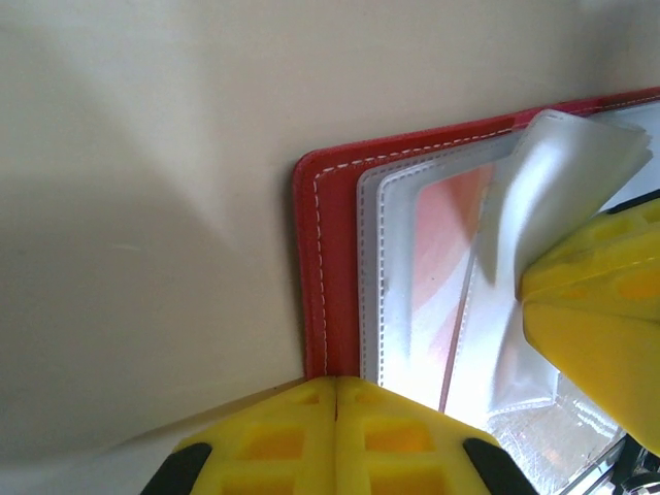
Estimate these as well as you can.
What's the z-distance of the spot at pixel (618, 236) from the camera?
4.4 inches

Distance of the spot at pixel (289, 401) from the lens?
3.1 inches

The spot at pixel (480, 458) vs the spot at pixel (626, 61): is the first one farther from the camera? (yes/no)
no

